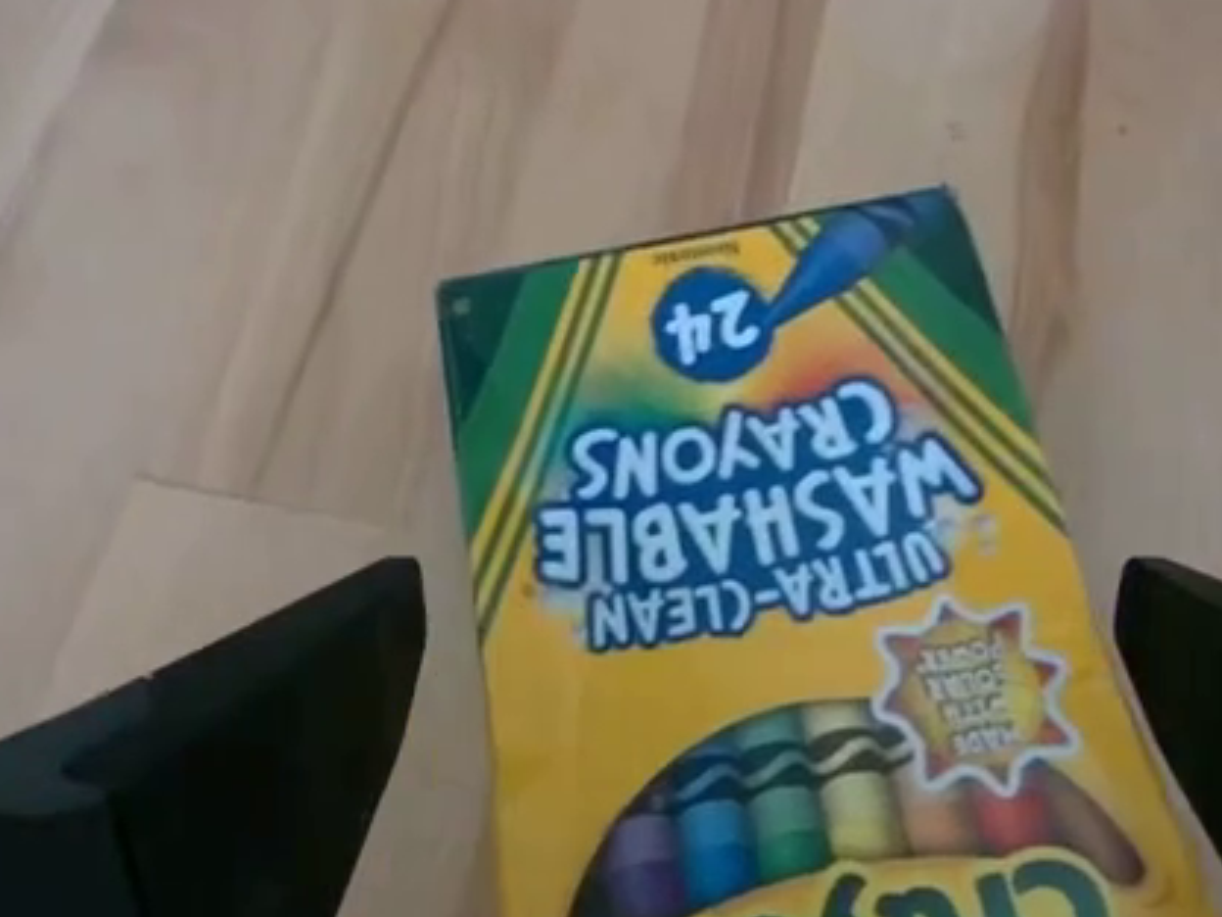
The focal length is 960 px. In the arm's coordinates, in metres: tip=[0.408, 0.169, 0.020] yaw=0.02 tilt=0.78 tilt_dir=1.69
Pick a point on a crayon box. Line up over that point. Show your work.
Crayon box: pixel (826, 765)
Going straight down, the gripper lands at: (771, 594)
Error right in the picture ≈ 0.006 m
Error up in the picture ≈ -0.019 m
Picture right, in the arm's axes = (cos(yaw), sin(yaw)) = (cos(0.02), sin(0.02)) = (1.000, 0.020)
Picture up, in the arm's axes = (-sin(yaw), cos(yaw)) = (-0.020, 1.000)
Move = error right · picture right + error up · picture up = 0.006 · (1.000, 0.020) + (-0.019) · (-0.020, 1.000) = (0.006, -0.019) m
New position = tip + move = (0.408, 0.169) + (0.006, -0.019) = (0.414, 0.150) m
Length of the move = √(0.006² + (-0.019)²) = 0.01992 m
Lined up to begin with (within 0.02 m)? 0.01992 < 0.02, so yes
